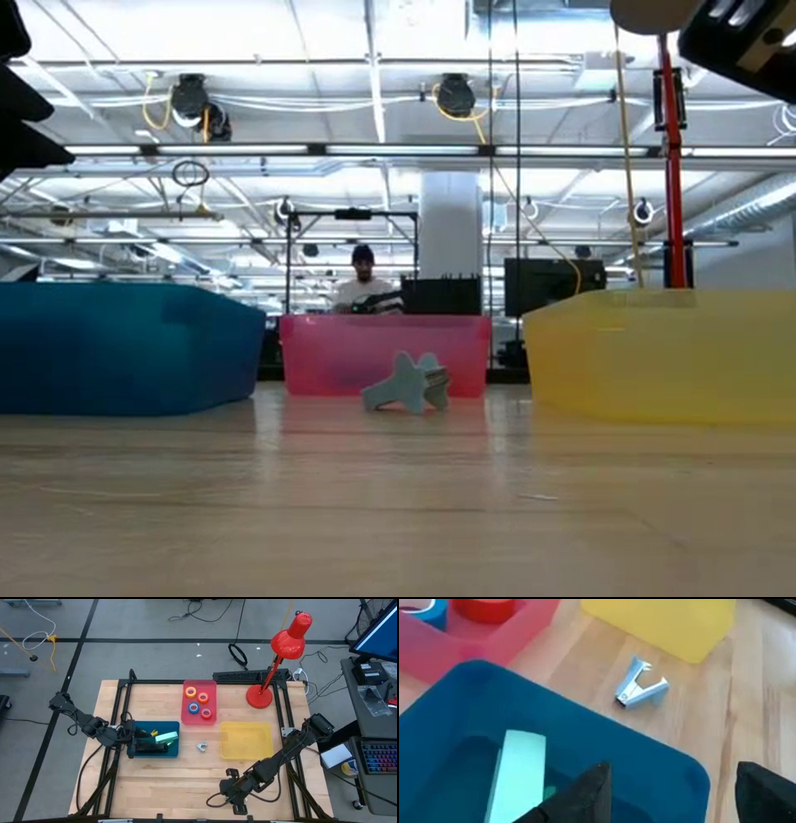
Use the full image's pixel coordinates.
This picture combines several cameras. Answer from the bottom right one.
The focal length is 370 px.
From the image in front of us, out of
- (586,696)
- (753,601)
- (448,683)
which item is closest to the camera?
(448,683)

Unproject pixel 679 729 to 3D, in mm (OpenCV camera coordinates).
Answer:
(85, 19, 372)

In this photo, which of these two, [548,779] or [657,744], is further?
[548,779]

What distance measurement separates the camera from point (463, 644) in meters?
0.267

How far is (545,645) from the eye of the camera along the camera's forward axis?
1.309ft

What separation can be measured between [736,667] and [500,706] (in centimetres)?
33.5

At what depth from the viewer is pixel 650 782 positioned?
276 millimetres

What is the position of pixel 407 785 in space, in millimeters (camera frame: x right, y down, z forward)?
(-117, 46, 242)

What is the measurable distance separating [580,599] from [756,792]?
0.429 metres

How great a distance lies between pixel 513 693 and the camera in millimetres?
268

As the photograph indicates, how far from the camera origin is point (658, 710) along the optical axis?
382 mm

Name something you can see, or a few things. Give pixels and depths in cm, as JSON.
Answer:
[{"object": "light green stapler", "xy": [516, 783], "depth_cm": 22.8}]

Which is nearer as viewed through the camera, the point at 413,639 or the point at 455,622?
the point at 413,639

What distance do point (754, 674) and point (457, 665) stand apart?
0.386 metres

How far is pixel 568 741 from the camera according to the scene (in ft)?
0.909

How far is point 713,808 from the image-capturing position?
0.317 metres

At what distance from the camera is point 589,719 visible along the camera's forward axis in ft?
0.856

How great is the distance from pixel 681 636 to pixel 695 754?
0.155 m
